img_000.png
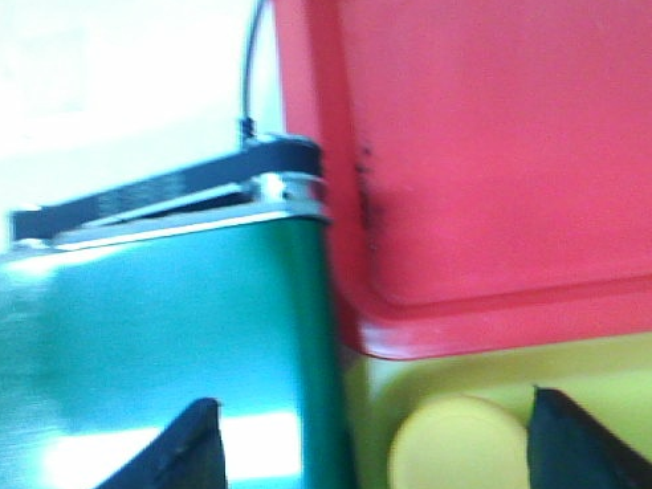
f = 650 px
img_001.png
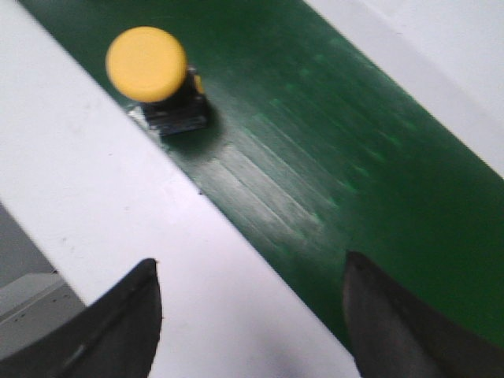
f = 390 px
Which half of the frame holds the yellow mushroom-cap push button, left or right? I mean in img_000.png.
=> right
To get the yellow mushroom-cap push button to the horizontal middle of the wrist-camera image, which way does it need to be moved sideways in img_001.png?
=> right
